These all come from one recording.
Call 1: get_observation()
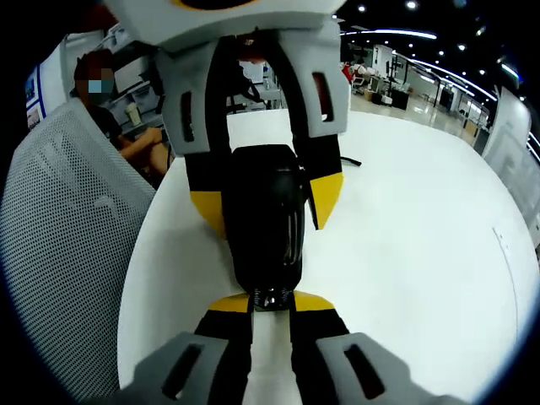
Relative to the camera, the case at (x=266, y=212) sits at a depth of 0.091 m.
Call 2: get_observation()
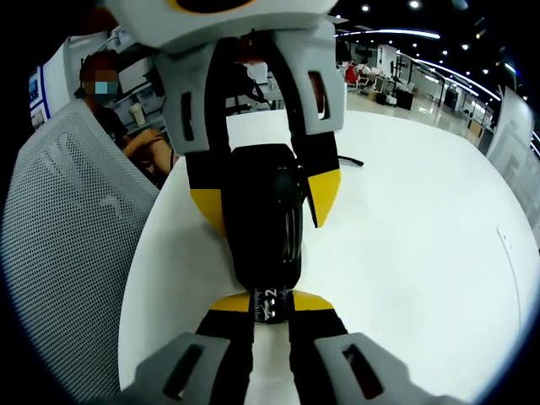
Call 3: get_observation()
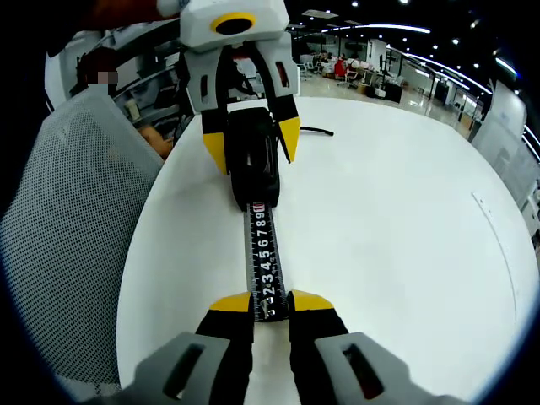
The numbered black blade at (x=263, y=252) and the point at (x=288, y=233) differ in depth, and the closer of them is the numbered black blade at (x=263, y=252).
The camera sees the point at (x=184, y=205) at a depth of 0.192 m.
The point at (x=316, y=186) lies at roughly 0.203 m from the camera.
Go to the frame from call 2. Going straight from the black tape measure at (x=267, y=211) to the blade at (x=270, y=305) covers 0.064 m.
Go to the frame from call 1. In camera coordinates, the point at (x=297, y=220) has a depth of 0.094 m.
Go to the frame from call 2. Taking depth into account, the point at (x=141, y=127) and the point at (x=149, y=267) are 1.153 m apart.
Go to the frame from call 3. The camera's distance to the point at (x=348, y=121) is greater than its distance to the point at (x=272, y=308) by 0.229 m.
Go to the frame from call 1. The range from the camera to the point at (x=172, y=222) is 0.179 m.
